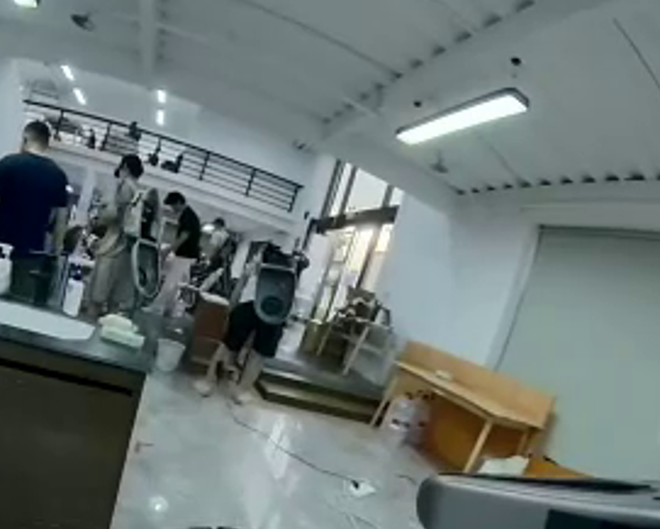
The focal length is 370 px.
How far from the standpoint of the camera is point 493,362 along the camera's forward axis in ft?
12.531

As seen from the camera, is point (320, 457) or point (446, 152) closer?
point (320, 457)

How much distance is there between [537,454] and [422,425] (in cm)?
113.9

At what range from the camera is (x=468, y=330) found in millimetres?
4107

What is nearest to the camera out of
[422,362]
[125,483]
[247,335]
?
[125,483]

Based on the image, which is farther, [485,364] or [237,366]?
[485,364]

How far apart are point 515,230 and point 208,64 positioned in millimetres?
3491

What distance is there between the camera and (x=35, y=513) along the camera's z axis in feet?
2.062

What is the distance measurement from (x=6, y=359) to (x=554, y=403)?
376.8 cm

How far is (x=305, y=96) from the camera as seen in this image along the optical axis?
3593mm

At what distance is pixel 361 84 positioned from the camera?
315.5 cm

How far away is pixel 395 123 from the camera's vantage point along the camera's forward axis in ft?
11.161

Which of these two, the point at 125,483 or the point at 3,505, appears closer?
the point at 3,505

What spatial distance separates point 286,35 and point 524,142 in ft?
7.035

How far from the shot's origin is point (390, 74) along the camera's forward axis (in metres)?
2.930

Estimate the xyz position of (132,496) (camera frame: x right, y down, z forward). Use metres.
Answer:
(-0.794, 0.975, 1.193)

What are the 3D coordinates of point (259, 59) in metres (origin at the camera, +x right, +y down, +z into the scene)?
(-0.506, -1.763, 3.055)

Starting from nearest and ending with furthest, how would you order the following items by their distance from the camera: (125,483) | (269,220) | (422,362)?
1. (125,483)
2. (422,362)
3. (269,220)

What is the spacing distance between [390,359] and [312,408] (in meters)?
1.531

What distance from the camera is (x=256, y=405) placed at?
9.812ft

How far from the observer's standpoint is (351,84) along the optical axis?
3.182 m

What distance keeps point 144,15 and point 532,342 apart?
14.240ft

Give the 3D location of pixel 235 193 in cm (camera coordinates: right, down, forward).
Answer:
(-146.1, -116.6, 585.3)
